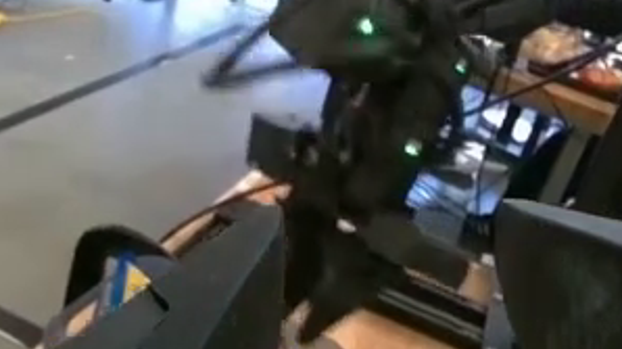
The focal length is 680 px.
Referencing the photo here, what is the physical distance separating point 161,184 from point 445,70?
2116mm

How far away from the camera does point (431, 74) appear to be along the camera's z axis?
40.0 centimetres

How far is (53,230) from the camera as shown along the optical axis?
2.024 meters

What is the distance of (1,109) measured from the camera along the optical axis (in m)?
2.552

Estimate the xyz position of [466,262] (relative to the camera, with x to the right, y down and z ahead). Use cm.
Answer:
(8.7, 4.8, 37.9)

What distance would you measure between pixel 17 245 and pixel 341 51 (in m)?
1.784

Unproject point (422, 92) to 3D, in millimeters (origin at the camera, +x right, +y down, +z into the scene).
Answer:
(67, -49, 400)

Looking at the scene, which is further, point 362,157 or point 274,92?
point 274,92

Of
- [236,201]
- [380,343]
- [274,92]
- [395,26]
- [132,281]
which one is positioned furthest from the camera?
[274,92]

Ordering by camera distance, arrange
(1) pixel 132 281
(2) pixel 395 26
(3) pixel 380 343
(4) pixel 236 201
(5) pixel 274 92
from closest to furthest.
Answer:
(2) pixel 395 26, (1) pixel 132 281, (3) pixel 380 343, (4) pixel 236 201, (5) pixel 274 92

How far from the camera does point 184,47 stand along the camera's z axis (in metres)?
3.747

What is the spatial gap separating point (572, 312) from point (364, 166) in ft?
1.055

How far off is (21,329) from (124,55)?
202.2 centimetres

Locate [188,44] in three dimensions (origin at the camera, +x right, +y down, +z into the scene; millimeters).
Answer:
(-689, -736, 3806)

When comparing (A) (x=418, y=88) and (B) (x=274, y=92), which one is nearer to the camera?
(A) (x=418, y=88)

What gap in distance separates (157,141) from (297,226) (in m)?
2.355

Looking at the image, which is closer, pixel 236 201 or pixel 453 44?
pixel 453 44

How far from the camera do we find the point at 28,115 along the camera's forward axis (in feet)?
8.475

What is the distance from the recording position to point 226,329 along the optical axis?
6.8 centimetres

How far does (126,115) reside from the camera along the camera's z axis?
2.827m

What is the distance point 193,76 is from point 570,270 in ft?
11.319

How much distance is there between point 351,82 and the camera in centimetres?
39.2

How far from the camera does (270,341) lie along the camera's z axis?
0.090 m
